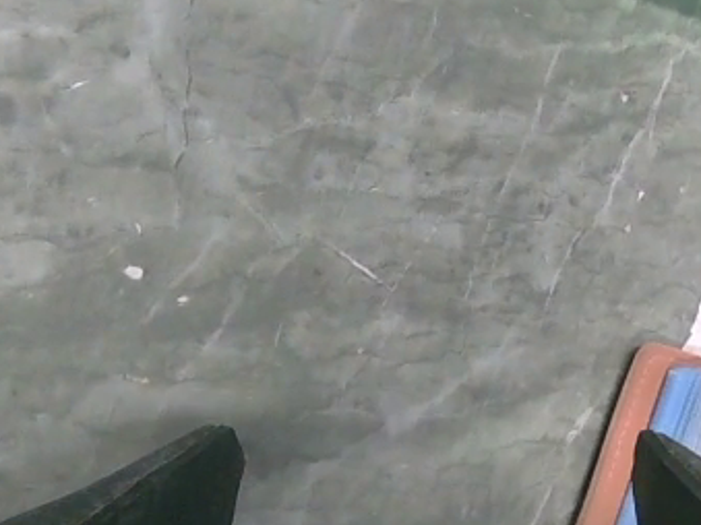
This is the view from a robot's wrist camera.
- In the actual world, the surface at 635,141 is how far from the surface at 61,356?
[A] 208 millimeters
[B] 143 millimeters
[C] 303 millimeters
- B
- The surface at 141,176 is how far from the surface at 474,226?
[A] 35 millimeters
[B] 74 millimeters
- B
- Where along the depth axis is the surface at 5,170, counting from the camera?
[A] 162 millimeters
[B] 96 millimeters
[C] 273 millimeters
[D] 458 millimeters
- A
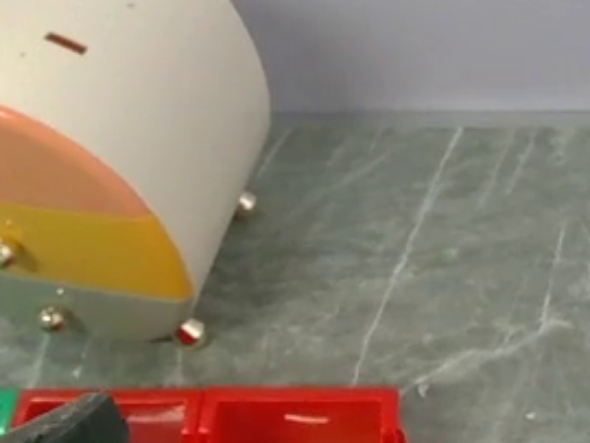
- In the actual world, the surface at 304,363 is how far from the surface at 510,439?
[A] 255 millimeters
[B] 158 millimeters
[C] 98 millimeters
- B
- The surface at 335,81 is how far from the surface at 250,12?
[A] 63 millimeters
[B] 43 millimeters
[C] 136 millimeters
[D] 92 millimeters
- D
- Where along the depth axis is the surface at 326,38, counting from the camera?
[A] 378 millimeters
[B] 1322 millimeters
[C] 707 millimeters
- C
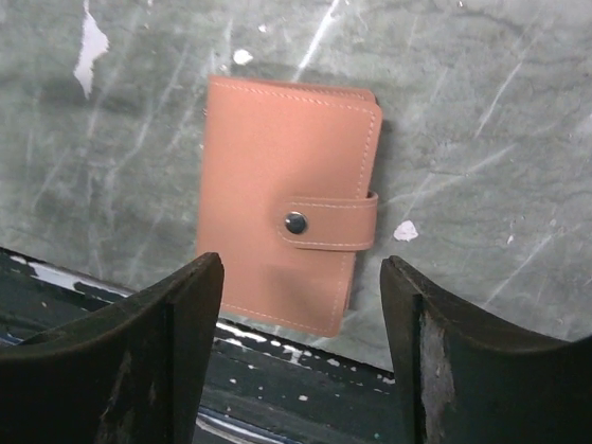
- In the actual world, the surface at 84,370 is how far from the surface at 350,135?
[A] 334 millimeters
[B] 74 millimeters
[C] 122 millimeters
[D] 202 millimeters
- C
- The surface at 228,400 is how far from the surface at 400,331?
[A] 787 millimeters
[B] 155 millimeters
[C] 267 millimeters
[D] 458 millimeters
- B
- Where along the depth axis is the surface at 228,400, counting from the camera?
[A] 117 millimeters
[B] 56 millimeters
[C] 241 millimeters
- C
